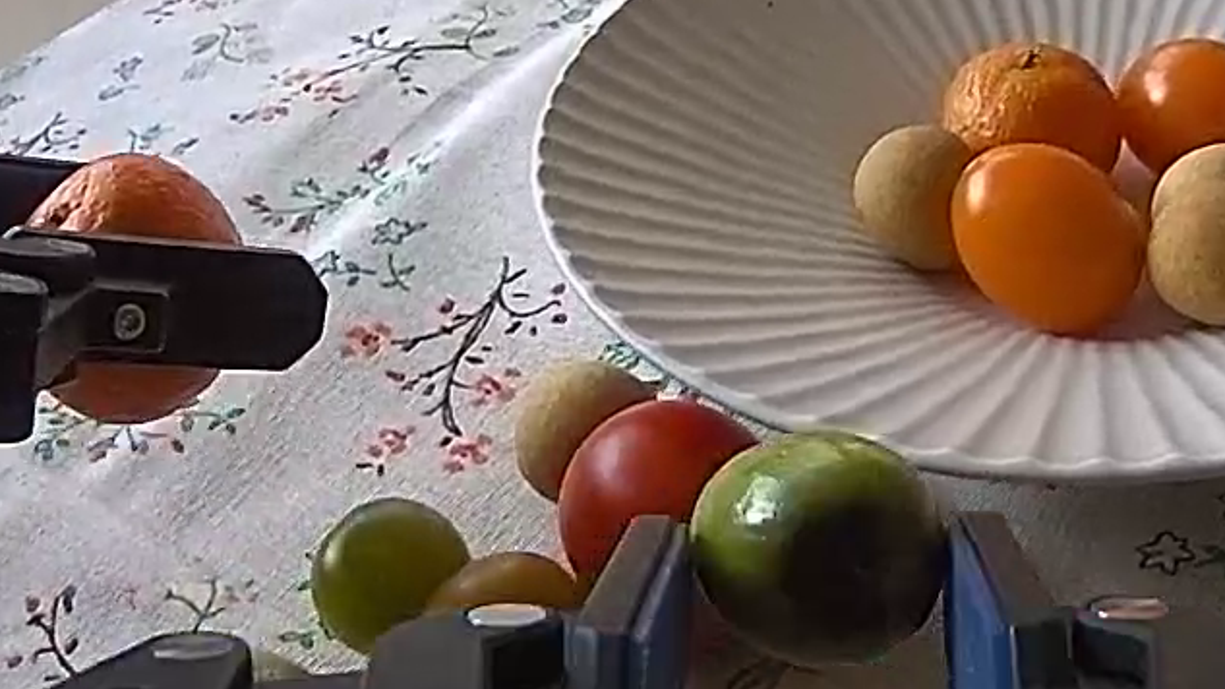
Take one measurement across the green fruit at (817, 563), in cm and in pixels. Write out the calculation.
Actual size: about 2.4 cm
Edges: (817, 432), (817, 666)
Size in the image = 666 - 432 = 234 px
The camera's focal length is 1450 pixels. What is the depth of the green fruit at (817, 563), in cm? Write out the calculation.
Distance = focal length * actual size / size in the image = 1450 * 2.4 / 234 = 14.9 cm
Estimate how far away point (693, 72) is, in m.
0.303
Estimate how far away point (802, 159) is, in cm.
29.7
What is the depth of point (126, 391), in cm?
16.0
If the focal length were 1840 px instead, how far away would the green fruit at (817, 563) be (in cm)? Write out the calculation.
Distance = focal length * actual size / size in the image = 1840 * 2.4 / 234 = 18.9 cm
